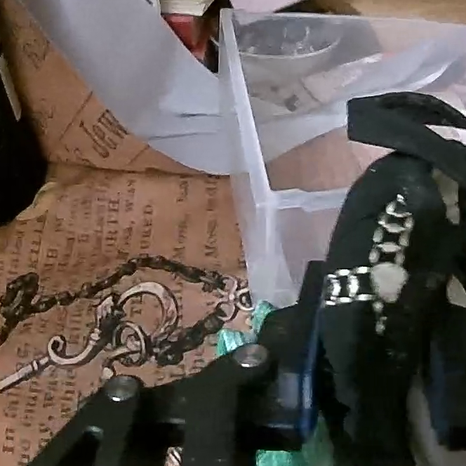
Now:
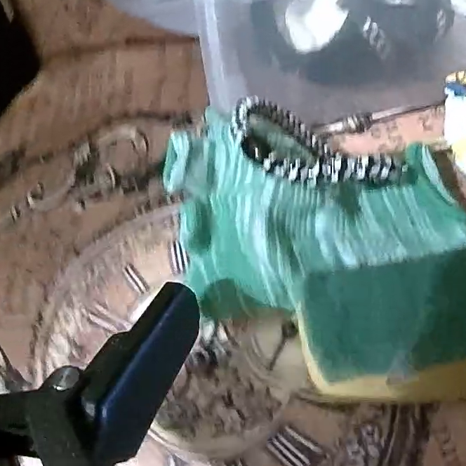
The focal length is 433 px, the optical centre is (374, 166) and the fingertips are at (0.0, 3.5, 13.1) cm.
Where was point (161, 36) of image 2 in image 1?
[185, 172]
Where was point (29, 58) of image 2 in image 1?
[36, 165]
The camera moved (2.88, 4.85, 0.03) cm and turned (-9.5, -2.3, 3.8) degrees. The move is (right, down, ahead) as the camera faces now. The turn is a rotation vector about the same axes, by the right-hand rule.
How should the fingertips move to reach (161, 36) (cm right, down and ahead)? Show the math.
In image 1: (185, 172)
Lens distortion: too large to triangulate
Estimated depth: about 22.3 cm
Right of the camera: about -12.5 cm
Down from the camera: about -7.6 cm
Offset = (right, down, depth) - fingertips = (-12.5, -7.6, 22.3) - (0.0, 3.5, 13.1) = (-12.5, -11.1, 9.2) cm
Between the fingers? no
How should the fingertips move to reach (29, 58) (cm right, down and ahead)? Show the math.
In image 1: (36, 165)
Lens distortion: too large to triangulate
Estimated depth: about 21.2 cm
Right of the camera: about -22.9 cm
Down from the camera: about -7.2 cm
Offset = (right, down, depth) - fingertips = (-22.9, -7.2, 21.2) - (0.0, 3.5, 13.1) = (-22.9, -10.7, 8.1) cm
Between the fingers? no
